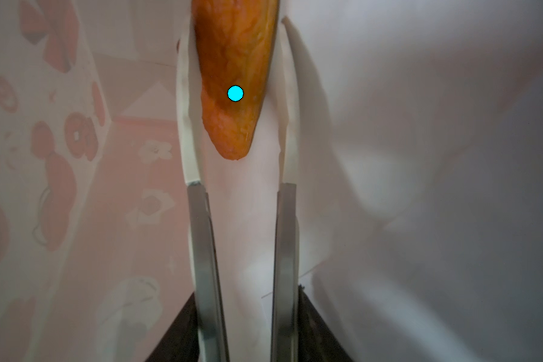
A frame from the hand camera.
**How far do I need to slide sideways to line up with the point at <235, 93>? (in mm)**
Left by 7 millimetres

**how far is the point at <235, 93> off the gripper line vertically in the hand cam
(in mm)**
Up by 77 millimetres

